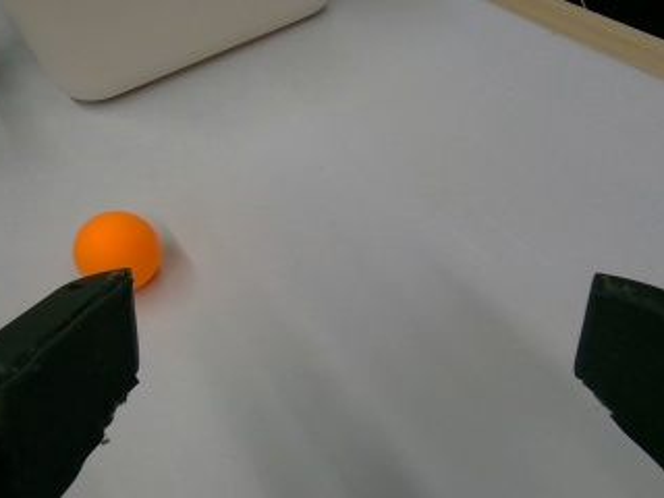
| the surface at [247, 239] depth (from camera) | 24.4 cm |
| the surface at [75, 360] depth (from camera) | 6.7 cm |
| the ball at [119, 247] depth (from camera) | 20.6 cm |
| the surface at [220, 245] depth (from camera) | 24.2 cm |
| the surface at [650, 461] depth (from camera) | 17.7 cm |
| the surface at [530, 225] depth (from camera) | 24.7 cm |
